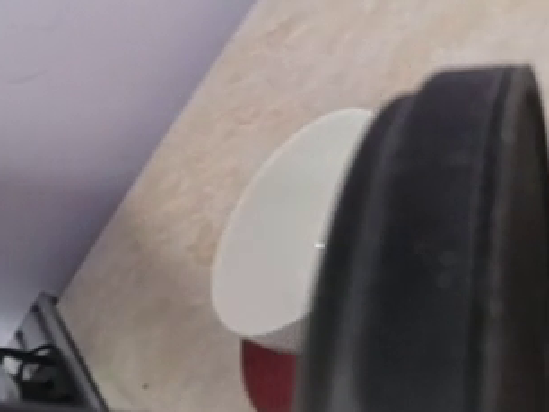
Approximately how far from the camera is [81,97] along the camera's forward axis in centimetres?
82.1

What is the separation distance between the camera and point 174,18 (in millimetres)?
834

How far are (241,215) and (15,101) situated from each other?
0.410m

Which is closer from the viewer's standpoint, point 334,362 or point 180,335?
point 334,362

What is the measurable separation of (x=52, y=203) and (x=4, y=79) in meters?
0.122

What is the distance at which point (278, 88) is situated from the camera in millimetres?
678

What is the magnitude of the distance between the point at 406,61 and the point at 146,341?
265 mm

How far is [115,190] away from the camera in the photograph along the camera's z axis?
85.6 centimetres

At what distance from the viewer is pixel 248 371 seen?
48.3cm

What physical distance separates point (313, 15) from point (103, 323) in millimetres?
290

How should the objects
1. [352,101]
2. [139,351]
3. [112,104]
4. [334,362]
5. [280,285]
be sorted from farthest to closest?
1. [112,104]
2. [139,351]
3. [352,101]
4. [280,285]
5. [334,362]

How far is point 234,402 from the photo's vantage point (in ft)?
1.690

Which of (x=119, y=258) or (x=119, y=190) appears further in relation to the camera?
(x=119, y=190)

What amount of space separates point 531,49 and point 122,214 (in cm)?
43.7

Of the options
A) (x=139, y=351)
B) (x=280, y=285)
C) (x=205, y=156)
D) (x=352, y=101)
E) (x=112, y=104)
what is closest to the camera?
(x=280, y=285)

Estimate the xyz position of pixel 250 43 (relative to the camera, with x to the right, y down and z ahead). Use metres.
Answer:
(-0.021, -0.137, 0.769)

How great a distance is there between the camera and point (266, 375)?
0.471 metres

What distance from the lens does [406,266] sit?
77mm

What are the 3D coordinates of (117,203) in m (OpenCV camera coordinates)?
(-0.147, -0.002, 0.862)

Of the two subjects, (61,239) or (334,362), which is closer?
(334,362)

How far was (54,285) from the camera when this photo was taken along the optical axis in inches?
33.70

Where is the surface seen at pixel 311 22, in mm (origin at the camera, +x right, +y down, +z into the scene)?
(28, -141, 695)
